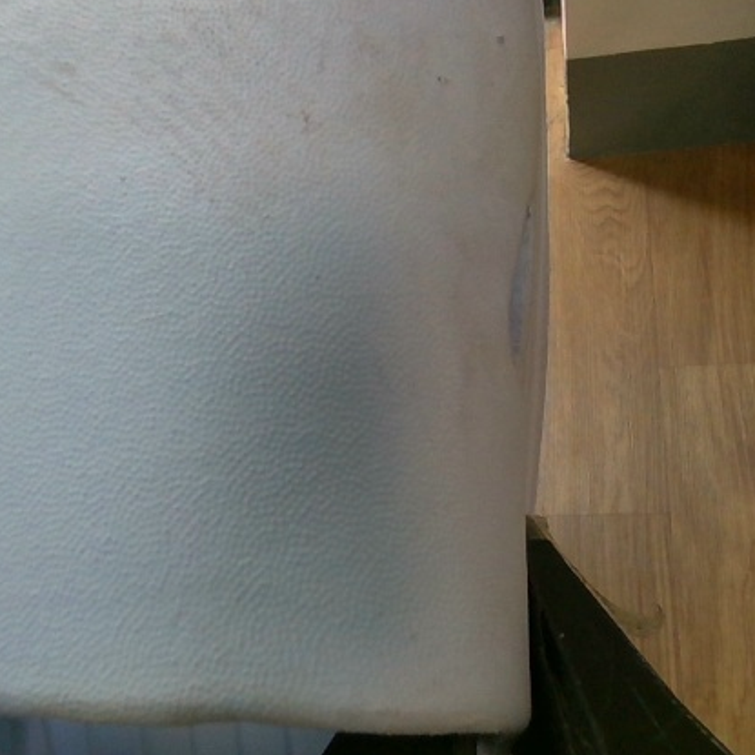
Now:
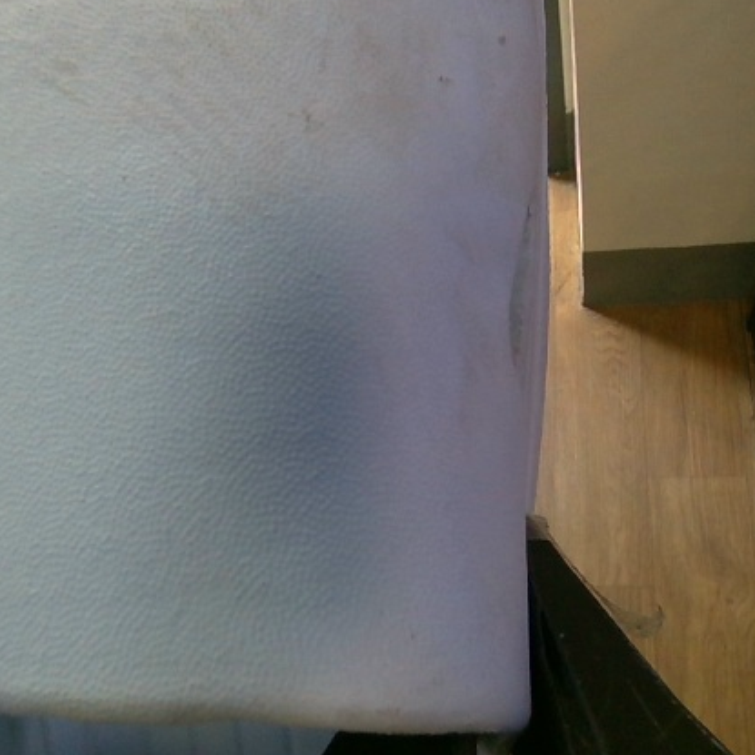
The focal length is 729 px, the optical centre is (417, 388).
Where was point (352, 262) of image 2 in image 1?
moved
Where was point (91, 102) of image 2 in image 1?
moved
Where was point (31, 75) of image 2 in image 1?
moved
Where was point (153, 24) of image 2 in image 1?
moved
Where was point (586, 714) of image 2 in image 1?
on the gripper
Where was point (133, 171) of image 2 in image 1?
moved
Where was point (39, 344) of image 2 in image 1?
moved
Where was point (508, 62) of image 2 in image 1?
moved
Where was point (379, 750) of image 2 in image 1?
on the gripper
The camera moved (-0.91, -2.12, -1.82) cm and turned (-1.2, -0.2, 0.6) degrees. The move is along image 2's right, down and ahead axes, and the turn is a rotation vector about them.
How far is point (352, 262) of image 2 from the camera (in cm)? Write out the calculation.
Same point in image 1: it moved, so can't triangulate
Estimated depth ≈ 6.4 cm
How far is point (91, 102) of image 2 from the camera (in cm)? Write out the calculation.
Same point in image 1: it moved, so can't triangulate
Estimated depth ≈ 6.5 cm
